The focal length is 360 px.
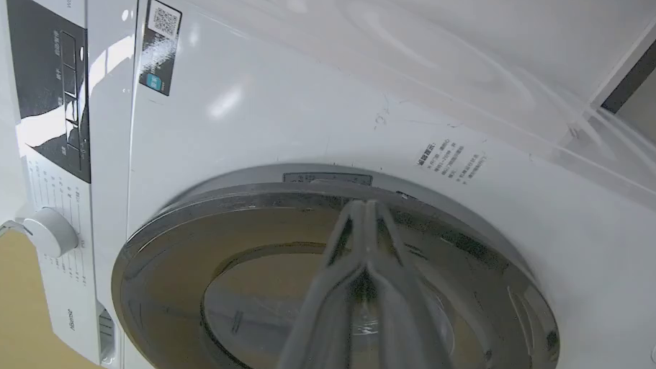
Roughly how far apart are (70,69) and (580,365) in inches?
24.51

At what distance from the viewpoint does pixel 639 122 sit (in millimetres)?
623

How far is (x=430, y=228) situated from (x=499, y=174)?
72mm

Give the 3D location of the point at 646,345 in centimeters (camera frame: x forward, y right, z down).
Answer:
(37.3, 37.8, 19.2)

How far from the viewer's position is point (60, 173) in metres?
0.371

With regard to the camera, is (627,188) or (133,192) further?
(133,192)

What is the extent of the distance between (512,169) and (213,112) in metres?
0.242

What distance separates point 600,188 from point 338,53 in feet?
0.792

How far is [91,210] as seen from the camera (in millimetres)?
387

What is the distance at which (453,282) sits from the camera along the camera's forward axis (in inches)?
12.28

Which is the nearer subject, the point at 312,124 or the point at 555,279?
the point at 312,124

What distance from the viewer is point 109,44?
277 millimetres

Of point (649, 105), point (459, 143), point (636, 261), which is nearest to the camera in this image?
point (459, 143)

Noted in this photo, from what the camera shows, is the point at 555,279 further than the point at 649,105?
No

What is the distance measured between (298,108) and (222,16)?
3.12 inches

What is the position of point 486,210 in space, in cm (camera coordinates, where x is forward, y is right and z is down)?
(29.8, 13.9, 2.3)

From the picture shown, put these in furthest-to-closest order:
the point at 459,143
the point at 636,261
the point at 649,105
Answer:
the point at 649,105 → the point at 636,261 → the point at 459,143

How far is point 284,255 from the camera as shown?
14.07 inches

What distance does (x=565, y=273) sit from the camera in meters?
0.328

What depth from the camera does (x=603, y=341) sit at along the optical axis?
378mm

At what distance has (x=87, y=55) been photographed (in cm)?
28.9

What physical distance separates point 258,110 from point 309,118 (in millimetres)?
39

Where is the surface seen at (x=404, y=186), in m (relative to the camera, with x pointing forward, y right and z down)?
(0.289, 0.064, 0.001)
